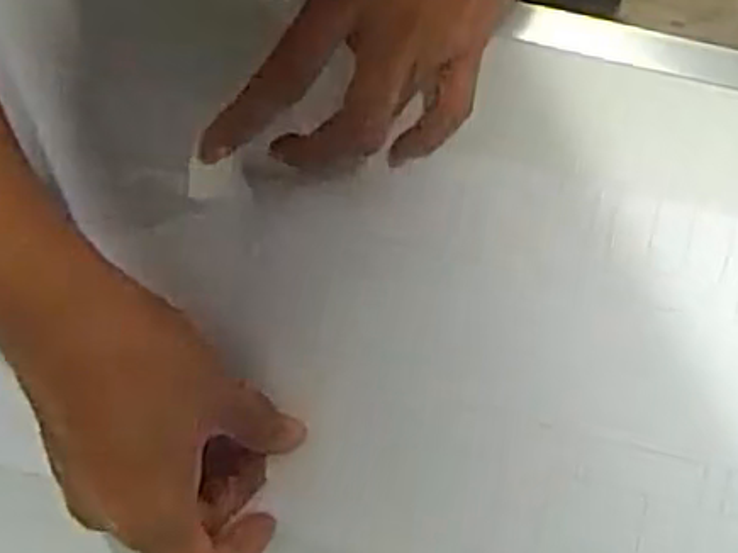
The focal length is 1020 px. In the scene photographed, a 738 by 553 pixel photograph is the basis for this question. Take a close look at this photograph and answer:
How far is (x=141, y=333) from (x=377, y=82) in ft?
0.438

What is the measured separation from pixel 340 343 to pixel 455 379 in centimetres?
5.7

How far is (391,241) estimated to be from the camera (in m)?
0.487

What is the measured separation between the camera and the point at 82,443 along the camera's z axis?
1.236 feet

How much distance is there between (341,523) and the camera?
1.535 ft

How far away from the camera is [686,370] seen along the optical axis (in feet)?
1.533

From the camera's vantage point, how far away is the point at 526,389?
1.571ft

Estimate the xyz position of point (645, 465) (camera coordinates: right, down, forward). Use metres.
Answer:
(0.127, 0.087, 0.465)

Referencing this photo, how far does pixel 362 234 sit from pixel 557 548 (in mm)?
170

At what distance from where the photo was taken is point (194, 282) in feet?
1.536

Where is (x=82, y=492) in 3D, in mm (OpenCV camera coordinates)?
(-105, 79, 379)

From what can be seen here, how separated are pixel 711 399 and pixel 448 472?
0.125m

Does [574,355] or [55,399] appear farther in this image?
[574,355]

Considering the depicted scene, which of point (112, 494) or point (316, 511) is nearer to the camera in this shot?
point (112, 494)

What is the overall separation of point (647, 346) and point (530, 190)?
9.1 cm

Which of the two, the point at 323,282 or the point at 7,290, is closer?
the point at 7,290

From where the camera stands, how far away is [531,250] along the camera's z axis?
0.484 m

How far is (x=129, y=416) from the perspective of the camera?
38.4 cm

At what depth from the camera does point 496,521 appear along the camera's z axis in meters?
0.469

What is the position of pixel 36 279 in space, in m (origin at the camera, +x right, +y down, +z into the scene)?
(-0.116, 0.001, 0.361)

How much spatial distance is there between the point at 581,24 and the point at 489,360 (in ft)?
0.555
